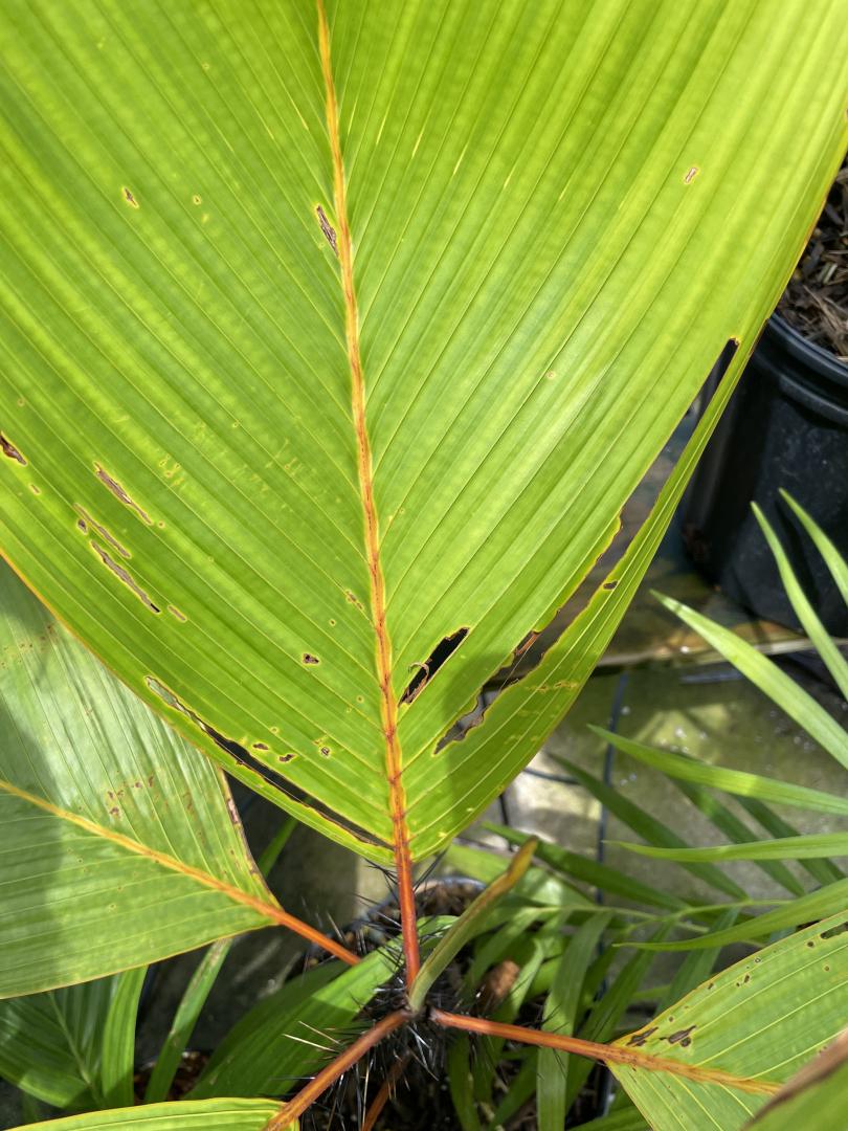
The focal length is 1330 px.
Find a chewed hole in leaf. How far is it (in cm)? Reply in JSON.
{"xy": [433, 664], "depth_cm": 59.7}
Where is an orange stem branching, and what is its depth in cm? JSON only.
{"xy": [603, 1054], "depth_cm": 64.0}
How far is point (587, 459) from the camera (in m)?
0.55
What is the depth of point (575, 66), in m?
0.50
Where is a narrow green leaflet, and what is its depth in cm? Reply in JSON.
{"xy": [203, 989], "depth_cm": 85.1}
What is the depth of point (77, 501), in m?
0.54
